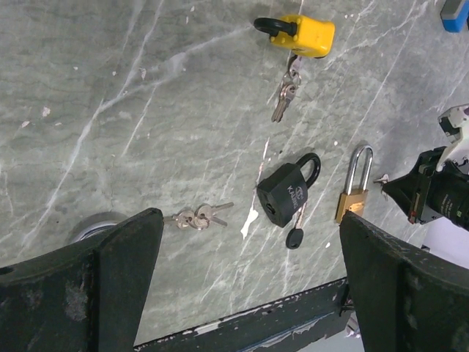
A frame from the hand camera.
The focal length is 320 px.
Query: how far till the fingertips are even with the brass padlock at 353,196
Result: About 7.3 inches.
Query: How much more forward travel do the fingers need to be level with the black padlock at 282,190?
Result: About 4.6 inches.
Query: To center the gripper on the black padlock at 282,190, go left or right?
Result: Right.
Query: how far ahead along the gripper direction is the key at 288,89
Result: About 7.4 inches.
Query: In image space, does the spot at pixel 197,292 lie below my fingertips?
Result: Yes.
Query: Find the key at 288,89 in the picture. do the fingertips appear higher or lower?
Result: Lower.
